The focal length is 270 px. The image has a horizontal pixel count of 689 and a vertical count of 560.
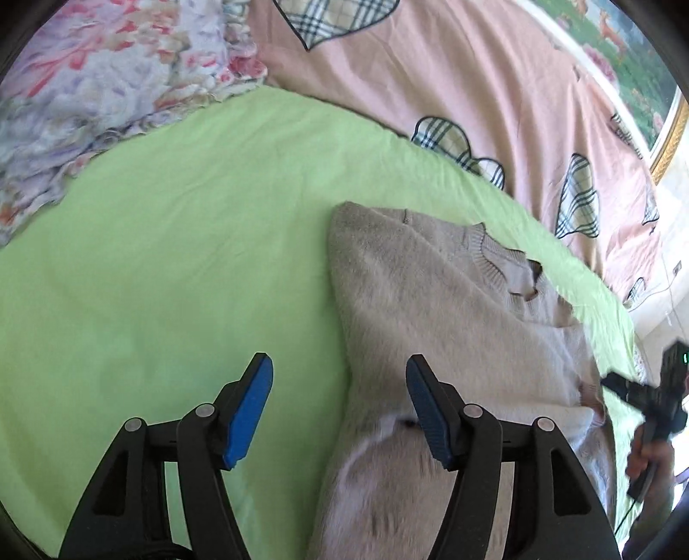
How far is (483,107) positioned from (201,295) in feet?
1.438

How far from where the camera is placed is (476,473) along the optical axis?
0.048 metres

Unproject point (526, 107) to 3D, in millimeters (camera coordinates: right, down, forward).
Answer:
(296, -287, 262)

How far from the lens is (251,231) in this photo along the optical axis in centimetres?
18.2

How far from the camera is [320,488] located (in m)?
0.110

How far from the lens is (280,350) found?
0.479ft

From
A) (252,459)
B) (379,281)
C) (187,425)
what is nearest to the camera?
(187,425)

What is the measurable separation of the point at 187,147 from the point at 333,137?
16.7 cm

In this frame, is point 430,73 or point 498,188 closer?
point 430,73

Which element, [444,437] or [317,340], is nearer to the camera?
[444,437]

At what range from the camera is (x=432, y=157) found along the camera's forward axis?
0.359 meters

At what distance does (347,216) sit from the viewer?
0.204m

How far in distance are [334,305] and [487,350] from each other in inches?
5.10

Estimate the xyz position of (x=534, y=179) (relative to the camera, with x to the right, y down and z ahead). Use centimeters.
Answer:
(35.8, -20.2, 35.8)

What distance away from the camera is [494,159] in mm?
356

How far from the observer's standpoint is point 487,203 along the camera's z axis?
0.359 metres

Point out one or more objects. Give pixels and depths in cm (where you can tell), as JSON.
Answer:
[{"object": "light green sheet", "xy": [172, 241], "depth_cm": 15.4}, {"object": "floral blanket", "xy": [86, 94]}, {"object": "pink quilt", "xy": [474, 86], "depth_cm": 26.8}]

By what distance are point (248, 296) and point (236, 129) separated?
8.16 inches
